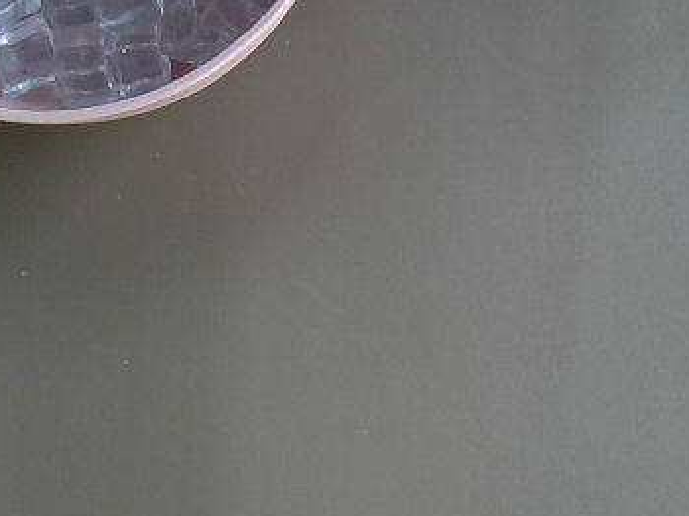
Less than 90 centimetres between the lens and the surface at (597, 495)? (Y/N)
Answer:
Y.
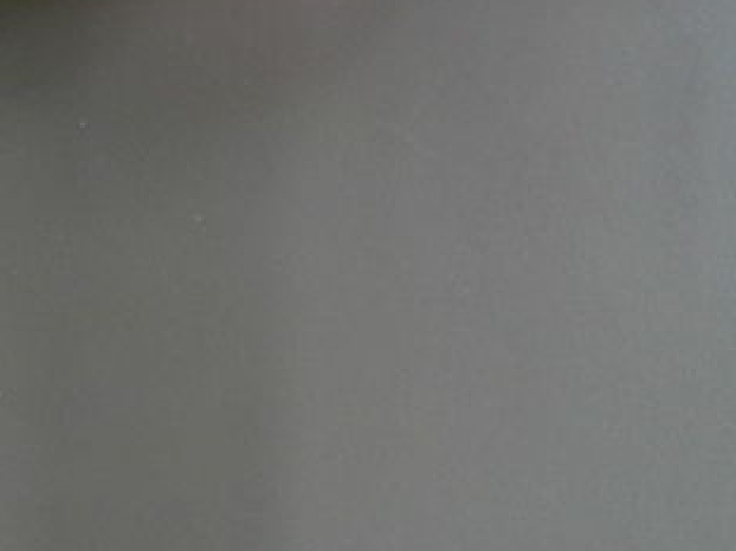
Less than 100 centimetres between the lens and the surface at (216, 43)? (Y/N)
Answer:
Y.
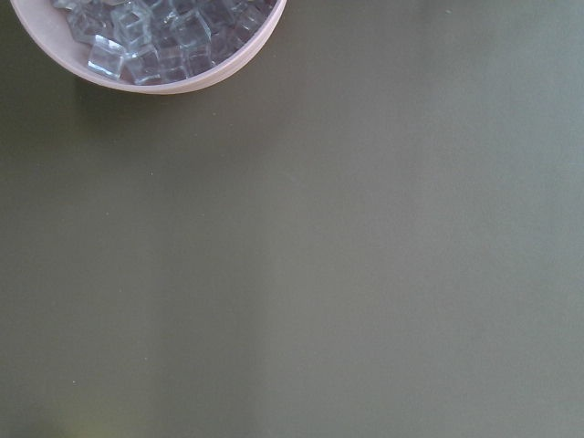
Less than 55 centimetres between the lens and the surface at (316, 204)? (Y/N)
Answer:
Y.
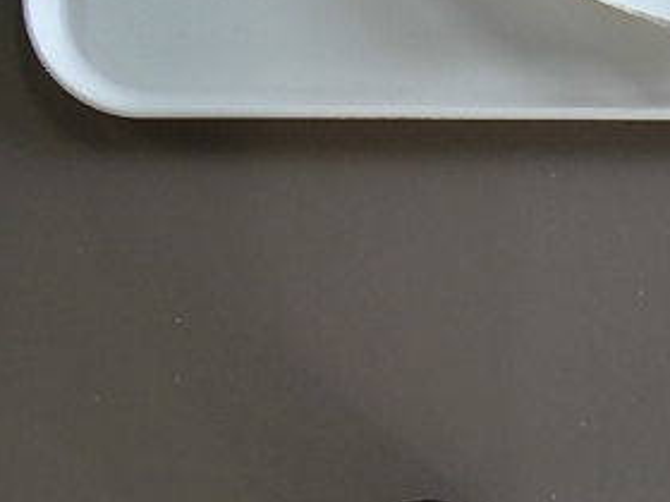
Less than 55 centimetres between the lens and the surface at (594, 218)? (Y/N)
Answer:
Y.
